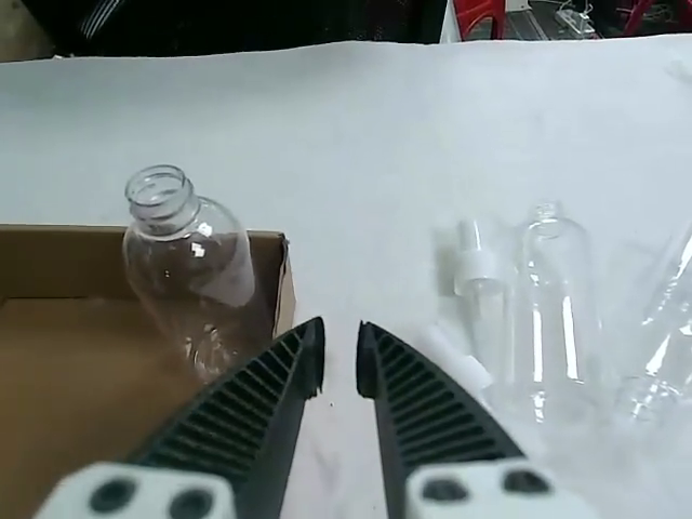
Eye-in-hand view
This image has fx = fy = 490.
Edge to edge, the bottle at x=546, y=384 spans 4 centimetres.
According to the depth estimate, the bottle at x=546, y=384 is 22 centimetres from the camera.
